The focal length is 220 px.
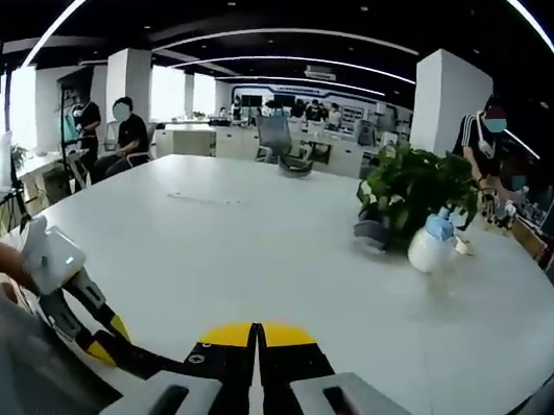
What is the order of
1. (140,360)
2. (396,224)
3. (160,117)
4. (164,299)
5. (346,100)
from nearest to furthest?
(140,360) < (164,299) < (396,224) < (160,117) < (346,100)

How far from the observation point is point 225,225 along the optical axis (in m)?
0.57

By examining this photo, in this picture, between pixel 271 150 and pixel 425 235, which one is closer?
pixel 425 235

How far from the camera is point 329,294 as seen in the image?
377 mm

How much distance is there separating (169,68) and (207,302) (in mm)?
6001

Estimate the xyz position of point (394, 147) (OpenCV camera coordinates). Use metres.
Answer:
(0.372, -0.192, 0.603)

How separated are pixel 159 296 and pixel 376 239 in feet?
1.60

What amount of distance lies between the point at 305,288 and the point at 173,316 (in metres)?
0.24

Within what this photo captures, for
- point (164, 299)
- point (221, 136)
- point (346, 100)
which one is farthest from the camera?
point (346, 100)

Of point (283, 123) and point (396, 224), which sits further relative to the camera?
point (283, 123)

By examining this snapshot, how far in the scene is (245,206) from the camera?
0.69m

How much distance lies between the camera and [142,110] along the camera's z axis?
341.2 centimetres

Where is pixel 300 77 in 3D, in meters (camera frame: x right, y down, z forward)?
(0.737, -3.628, 5.356)

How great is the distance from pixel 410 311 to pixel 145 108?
15.655 ft

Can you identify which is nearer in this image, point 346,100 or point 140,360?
point 140,360

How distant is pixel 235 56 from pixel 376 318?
18.878 feet

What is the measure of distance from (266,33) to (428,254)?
450.4cm

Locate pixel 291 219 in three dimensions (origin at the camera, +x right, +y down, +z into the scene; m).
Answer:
(0.043, 0.035, 0.639)

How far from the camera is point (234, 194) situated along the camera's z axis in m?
0.77

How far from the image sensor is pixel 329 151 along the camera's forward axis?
2.67 m

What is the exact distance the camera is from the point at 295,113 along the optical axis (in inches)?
206.01

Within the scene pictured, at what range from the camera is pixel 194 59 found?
4.41 meters

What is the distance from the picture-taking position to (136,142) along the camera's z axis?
2.17 metres
